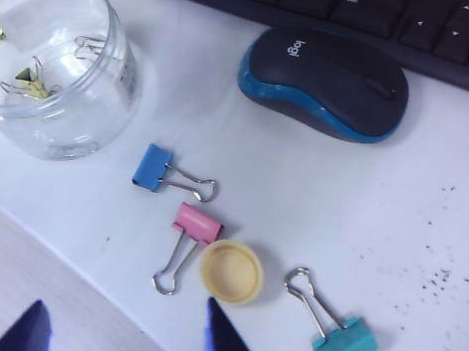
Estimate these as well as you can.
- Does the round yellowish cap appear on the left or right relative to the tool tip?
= right
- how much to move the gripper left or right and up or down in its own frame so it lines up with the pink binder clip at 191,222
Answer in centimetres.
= right by 1.7; down by 9.5
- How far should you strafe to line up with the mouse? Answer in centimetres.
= right by 9.3
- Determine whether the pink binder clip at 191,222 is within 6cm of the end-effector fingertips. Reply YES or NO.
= NO
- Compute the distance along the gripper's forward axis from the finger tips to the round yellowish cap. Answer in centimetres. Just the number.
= 10.5
